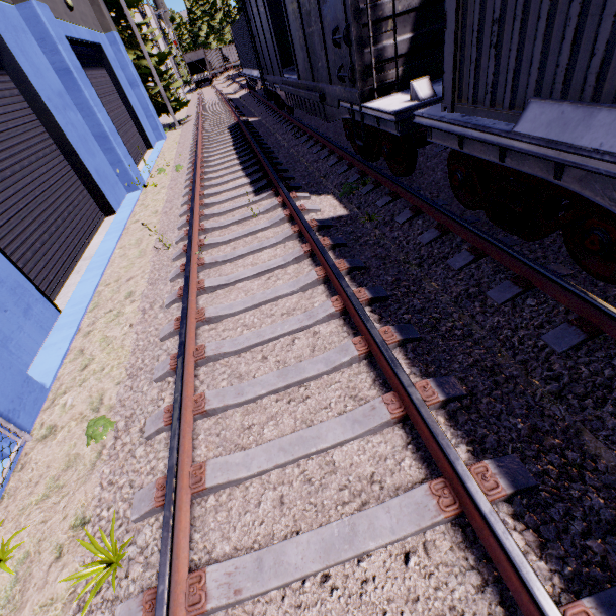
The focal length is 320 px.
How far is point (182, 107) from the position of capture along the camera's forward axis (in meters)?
22.1

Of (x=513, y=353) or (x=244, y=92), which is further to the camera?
(x=244, y=92)

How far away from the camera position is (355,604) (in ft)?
6.70

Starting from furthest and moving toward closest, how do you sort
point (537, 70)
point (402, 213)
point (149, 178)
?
point (149, 178)
point (402, 213)
point (537, 70)

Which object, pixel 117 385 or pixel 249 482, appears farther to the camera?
pixel 117 385

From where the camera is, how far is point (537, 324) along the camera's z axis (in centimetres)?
330

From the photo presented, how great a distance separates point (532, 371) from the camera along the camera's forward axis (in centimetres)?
300

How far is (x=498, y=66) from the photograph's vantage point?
327 cm

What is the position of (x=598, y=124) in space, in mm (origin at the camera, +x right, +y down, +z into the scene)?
(2201, -1391, 2479)

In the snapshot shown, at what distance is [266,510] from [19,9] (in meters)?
12.9

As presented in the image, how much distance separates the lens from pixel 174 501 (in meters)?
2.47

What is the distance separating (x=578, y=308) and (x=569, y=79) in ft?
6.56

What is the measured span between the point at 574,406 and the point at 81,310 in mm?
7041

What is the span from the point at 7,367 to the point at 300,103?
33.6ft

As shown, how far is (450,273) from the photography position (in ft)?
13.8

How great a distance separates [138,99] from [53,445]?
2016cm

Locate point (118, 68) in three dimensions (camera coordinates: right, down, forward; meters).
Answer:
(-9.60, -12.16, 16.16)

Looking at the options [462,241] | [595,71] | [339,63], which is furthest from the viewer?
[339,63]

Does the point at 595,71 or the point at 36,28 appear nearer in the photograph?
the point at 595,71

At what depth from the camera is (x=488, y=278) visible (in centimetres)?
393

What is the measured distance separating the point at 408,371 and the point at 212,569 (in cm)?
223

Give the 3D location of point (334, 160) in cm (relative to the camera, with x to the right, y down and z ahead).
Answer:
(68, -385, 840)

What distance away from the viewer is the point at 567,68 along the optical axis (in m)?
2.64
